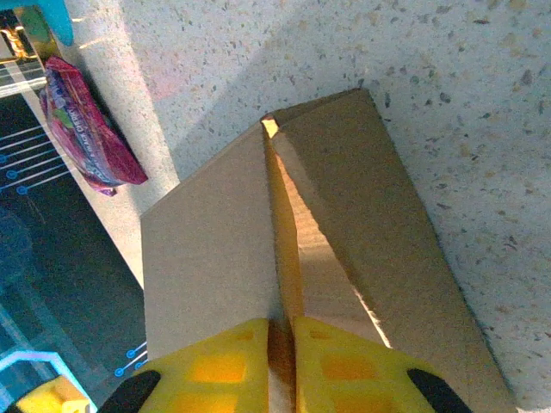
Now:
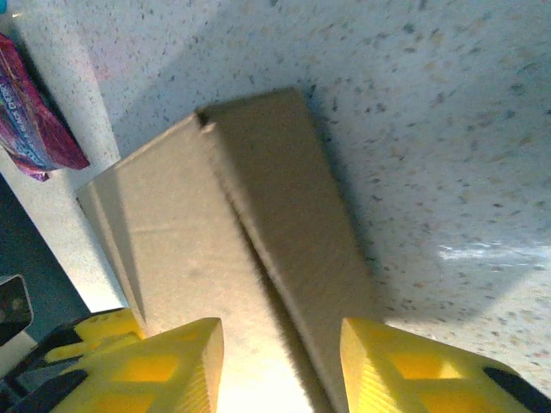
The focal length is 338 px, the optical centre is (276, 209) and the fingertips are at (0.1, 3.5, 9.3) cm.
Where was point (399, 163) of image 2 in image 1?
[472, 164]
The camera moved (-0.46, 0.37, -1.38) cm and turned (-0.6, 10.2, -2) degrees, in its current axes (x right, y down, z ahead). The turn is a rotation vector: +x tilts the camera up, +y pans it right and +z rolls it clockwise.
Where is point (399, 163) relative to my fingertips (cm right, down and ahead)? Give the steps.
Match in image 1: (472, 164)
Lens distortion: small
Corrected for the turn = (472, 164) rotated by (0.6, -10.2, 2) degrees = (400, 169)
Disparity in y = 169 − 163 = 6 px, too small to triangulate
Depth ≈ 11.9 cm
Right of the camera = (x − centre x) × depth / focal length = (399 − 276) × 11.9 / 338 = 4.3 cm
Down from the camera = (y − centre y) × depth / focal length = (163 − 209) × 11.9 / 338 = -1.6 cm
From the fingertips = (right, down, depth) − fingertips = (4.3, -1.6, 11.9) − (0.1, 3.5, 9.3) = (4.2, -5.1, 2.6) cm
Would closing now pinch that exact spot? no
